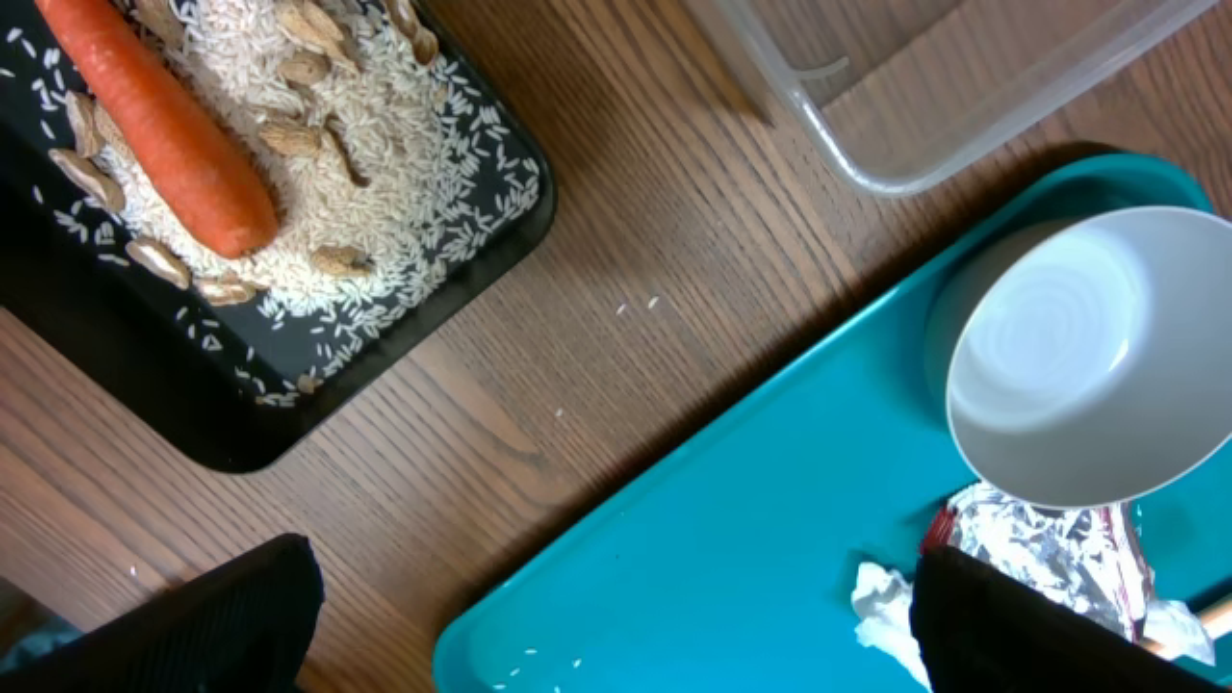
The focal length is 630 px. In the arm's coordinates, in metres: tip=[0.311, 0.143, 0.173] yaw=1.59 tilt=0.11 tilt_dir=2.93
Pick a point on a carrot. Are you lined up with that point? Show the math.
Carrot: pixel (199, 170)
Spot straight below the gripper: (606, 282)
Offset right in the image ≈ -0.141 m
Offset up in the image ≈ 0.048 m
Image right, in the arm's axes = (cos(yaw), sin(yaw)) = (cos(1.59), sin(1.59)) = (-0.019, 1.000)
Image up, in the arm's axes = (-sin(yaw), cos(yaw)) = (-1.000, -0.019)
Move = offset right · image right + offset up · image up = -0.141 · (-0.019, 1.000) + 0.048 · (-1.000, -0.019) = (-0.045, -0.142) m
Target = tip + move = (0.311, 0.143) + (-0.045, -0.142) = (0.266, 0.001) m
Length of the move = √((-0.045)² + (-0.142)²) = 0.149 m
Lined up (within 0.02 m)? 0.149 ≥ 0.02, so no
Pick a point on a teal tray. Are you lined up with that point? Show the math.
Teal tray: pixel (686, 595)
Spot straight below the gripper: (606, 282)
Offset right in the image ≈ 0.042 m
Offset up in the image ≈ -0.163 m
Image right, in the arm's axes = (cos(yaw), sin(yaw)) = (cos(1.59), sin(1.59)) = (-0.019, 1.000)
Image up, in the arm's axes = (-sin(yaw), cos(yaw)) = (-1.000, -0.019)
Move = offset right · image right + offset up · image up = 0.042 · (-0.019, 1.000) + (-0.163) · (-1.000, -0.019) = (0.162, 0.045) m
Target = tip + move = (0.311, 0.143) + (0.162, 0.045) = (0.473, 0.188) m
Length of the move = √(0.162² + 0.045²) = 0.168 m
Lined up (within 0.02 m)? 0.168 ≥ 0.02, so no
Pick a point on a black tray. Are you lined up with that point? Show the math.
Black tray: pixel (97, 307)
Spot straight below the gripper: (606, 282)
Offset right in the image ≈ -0.202 m
Offset up in the image ≈ -0.006 m
Image right, in the arm's axes = (cos(yaw), sin(yaw)) = (cos(1.59), sin(1.59)) = (-0.019, 1.000)
Image up, in the arm's axes = (-sin(yaw), cos(yaw)) = (-1.000, -0.019)
Move = offset right · image right + offset up · image up = -0.202 · (-0.019, 1.000) + (-0.006) · (-1.000, -0.019) = (0.010, -0.202) m
Target = tip + move = (0.311, 0.143) + (0.010, -0.202) = (0.321, -0.059) m
Length of the move = √(0.010² + (-0.202)²) = 0.202 m
Lined up (within 0.02 m)? 0.202 ≥ 0.02, so no
